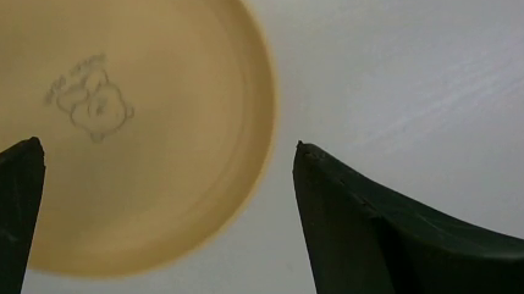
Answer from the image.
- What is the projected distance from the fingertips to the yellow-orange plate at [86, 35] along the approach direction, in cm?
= 11
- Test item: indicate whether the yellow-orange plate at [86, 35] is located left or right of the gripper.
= left
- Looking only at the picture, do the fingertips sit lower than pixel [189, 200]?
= no
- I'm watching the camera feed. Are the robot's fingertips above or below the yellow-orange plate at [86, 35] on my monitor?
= below
